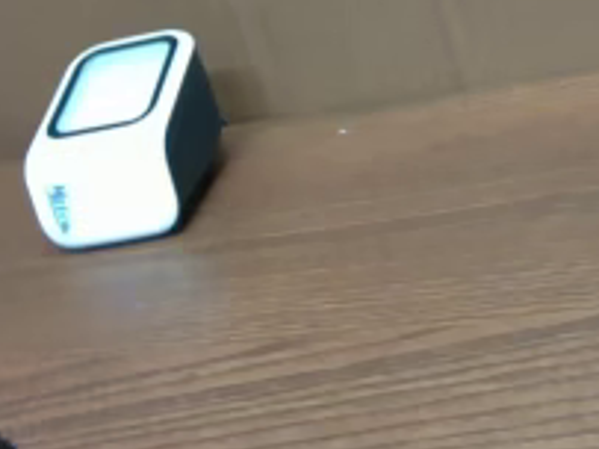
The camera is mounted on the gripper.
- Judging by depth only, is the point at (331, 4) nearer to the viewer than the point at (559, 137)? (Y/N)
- N
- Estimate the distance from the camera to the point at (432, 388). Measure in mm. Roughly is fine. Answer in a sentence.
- The point at (432, 388) sits about 395 mm away.
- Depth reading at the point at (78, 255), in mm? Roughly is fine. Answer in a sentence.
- It's roughly 616 mm from the lens.
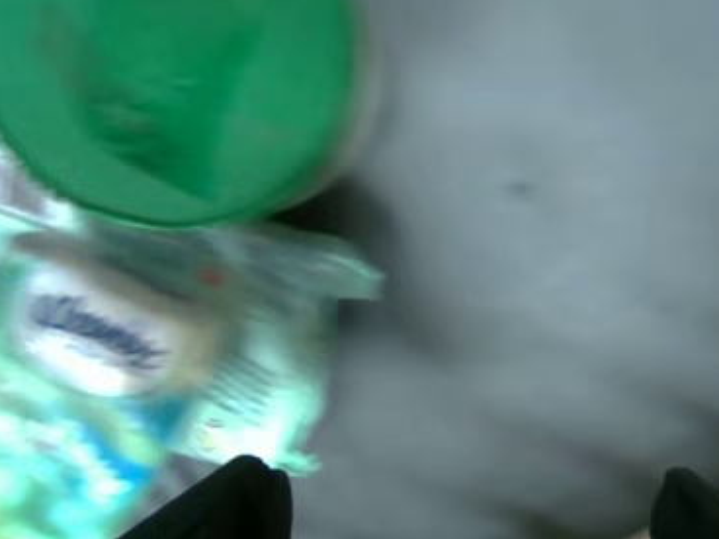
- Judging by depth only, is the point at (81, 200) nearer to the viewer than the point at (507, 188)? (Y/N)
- Y
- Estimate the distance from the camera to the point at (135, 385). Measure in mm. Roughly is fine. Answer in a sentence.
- The point at (135, 385) sits about 157 mm away.
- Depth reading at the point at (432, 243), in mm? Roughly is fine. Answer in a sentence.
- It's roughly 198 mm from the lens.
